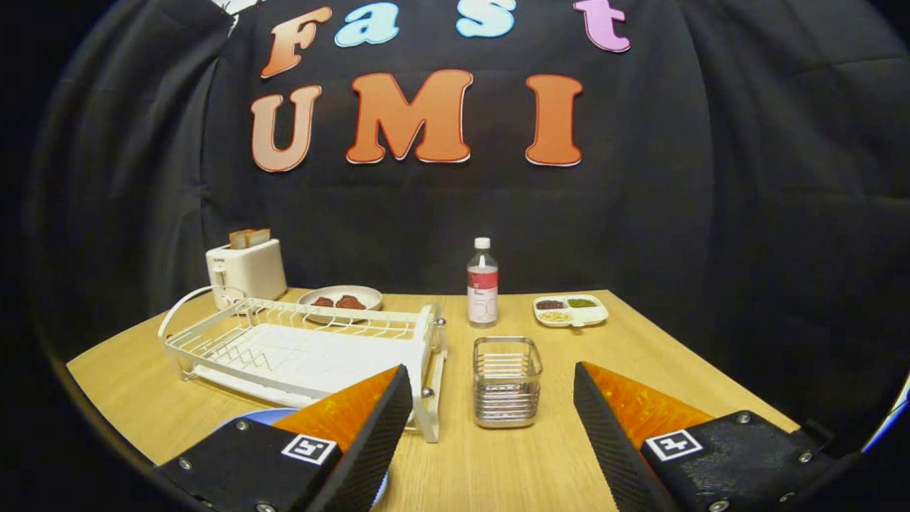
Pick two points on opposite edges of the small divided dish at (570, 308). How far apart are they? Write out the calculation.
Real size ≈ 15.9 cm
Opposite edges: (532, 311), (608, 311)
Size in pixels = 608 - 532 = 76 px
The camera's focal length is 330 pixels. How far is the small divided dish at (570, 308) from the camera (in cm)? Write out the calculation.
Distance = focal length · real size / size in pixels = 330 · 15.9 / 76 = 69.0 cm
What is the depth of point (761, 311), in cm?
65.1
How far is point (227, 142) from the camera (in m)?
0.819
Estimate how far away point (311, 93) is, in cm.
80.3
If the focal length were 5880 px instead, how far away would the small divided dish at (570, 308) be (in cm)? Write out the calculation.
Distance = focal length · real size / size in pixels = 5880 · 15.9 / 76 = 1230.2 cm
